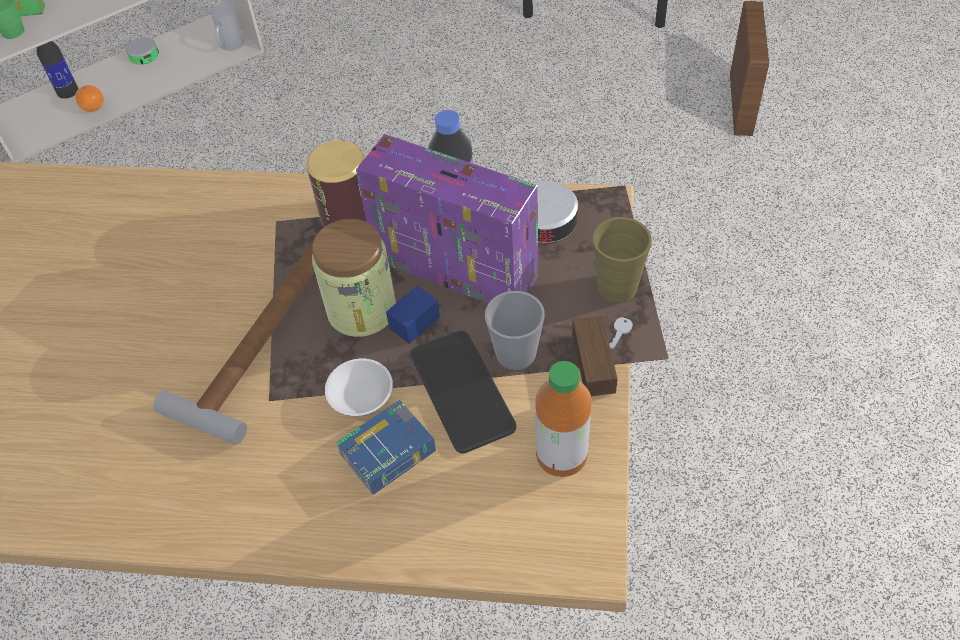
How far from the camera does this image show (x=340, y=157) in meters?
1.26

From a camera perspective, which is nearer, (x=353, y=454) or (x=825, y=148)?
(x=353, y=454)

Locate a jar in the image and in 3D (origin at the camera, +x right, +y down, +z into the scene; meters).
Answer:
(353, 276), at (-0.143, -0.049, 1.133)

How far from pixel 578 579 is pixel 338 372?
366 millimetres

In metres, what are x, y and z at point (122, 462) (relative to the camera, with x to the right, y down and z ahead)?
(-0.406, 0.162, 1.139)

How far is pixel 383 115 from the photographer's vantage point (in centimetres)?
269.0

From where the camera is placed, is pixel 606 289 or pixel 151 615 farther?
pixel 151 615

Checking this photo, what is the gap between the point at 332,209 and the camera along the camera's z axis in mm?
1279

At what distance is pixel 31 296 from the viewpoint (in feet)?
4.24

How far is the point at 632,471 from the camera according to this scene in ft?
6.64

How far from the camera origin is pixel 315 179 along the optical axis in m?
1.25

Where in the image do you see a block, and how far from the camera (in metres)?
(413,314), 1.199 metres

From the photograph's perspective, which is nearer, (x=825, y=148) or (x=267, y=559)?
(x=267, y=559)

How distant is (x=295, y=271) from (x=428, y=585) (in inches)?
17.39

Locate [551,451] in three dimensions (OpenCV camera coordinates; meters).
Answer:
(0.076, 0.139, 1.061)

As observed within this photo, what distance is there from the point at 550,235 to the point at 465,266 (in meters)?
0.14

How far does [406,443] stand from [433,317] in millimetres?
188

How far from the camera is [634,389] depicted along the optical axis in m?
2.14

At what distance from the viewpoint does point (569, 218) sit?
1281 mm
